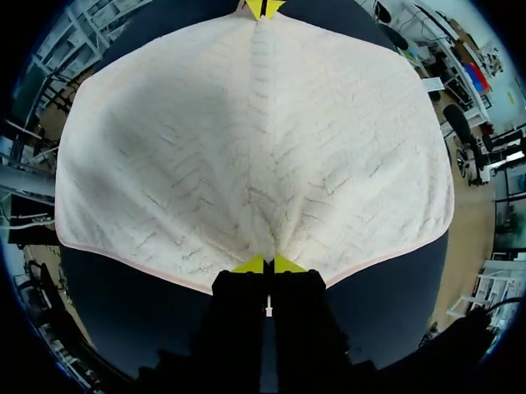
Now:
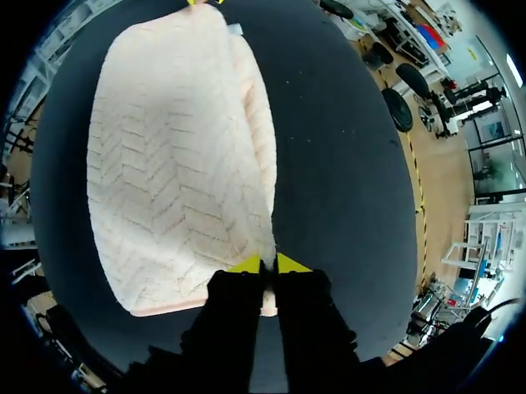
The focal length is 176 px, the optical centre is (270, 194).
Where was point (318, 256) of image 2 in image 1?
[370, 289]
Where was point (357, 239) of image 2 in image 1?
[401, 278]
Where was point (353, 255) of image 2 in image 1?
[394, 291]
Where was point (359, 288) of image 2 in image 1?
[389, 322]
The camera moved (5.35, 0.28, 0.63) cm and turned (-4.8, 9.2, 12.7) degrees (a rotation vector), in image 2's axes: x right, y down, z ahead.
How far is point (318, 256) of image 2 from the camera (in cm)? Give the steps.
In image 1: (370, 289)
Lens distortion: too large to triangulate
Depth by eye: about 17.1 cm
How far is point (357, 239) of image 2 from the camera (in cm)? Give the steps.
In image 1: (401, 278)
Lens distortion: too large to triangulate
Depth by eye: about 18.3 cm
